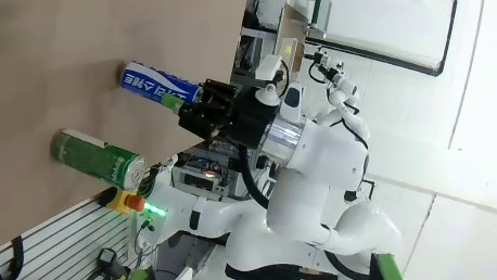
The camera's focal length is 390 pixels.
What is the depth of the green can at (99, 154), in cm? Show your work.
True size: about 4.7 cm
Edges: (91, 174), (105, 142)
Size in pixels = sqrt((105 - 91)^2 + (174 - 142)^2) = 35 px
Depth = focal length * true size / size in pixels = 390 * 4.7 / 35 = 52.4 cm
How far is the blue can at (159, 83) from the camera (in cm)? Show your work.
True size: about 5.1 cm
Edges: (154, 100), (164, 71)
Size in pixels = sqrt((164 - 154)^2 + (100 - 71)^2) = 31 px
Depth = focal length * true size / size in pixels = 390 * 5.1 / 31 = 64.2 cm
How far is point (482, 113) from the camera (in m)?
3.951
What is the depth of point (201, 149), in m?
3.099
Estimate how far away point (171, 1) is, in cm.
72.5
